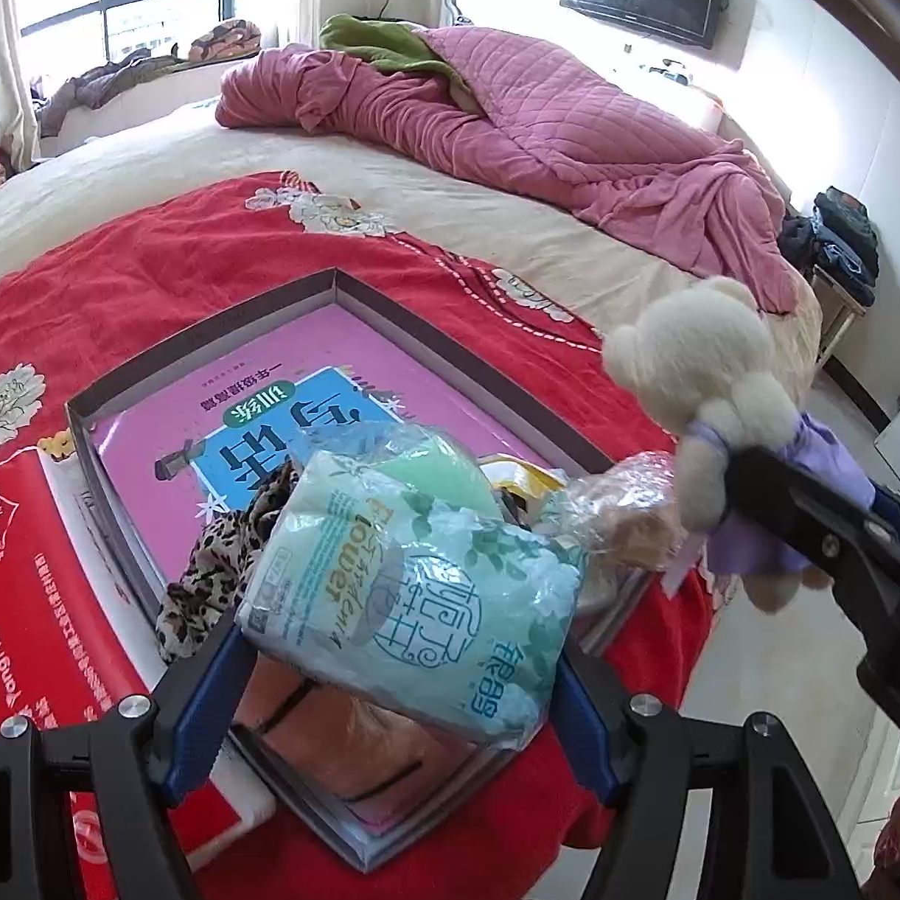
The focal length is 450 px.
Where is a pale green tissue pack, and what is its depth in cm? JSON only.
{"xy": [427, 606], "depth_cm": 9.3}
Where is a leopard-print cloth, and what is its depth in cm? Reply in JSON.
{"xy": [226, 553], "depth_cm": 15.5}
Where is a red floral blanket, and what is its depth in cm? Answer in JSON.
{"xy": [202, 243], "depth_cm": 36.7}
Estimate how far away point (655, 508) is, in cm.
17.6
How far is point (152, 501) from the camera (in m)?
0.230
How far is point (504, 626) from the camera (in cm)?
9.1
